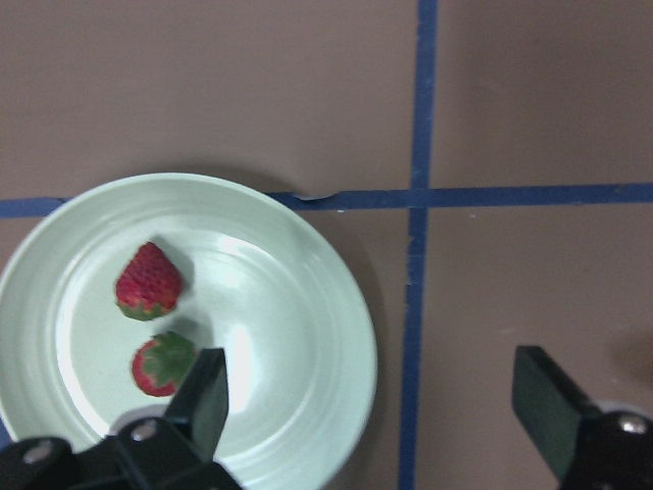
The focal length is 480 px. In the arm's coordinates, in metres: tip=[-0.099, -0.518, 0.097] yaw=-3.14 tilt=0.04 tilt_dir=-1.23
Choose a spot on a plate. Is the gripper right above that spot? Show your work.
Plate: pixel (270, 295)
Spot straight below the gripper: (363, 294)
Offset right in the picture ≈ -0.048 m
Offset up in the picture ≈ -0.003 m
Picture right, in the arm's axes = (cos(yaw), sin(yaw)) = (cos(-3.14), sin(-3.14)) = (-1.000, -0.002)
Picture up, in the arm's axes = (-sin(yaw), cos(yaw)) = (0.002, -1.000)
Move = offset right · picture right + offset up · picture up = -0.048 · (-1.000, -0.002) + (-0.003) · (0.002, -1.000) = (0.048, 0.003) m
Target = tip + move = (-0.099, -0.518) + (0.048, 0.003) = (-0.051, -0.515) m
Distance to move = √(0.048² + 0.003²) = 0.048 m
Lined up (within 0.02 m)? 0.048 ≥ 0.02, so no
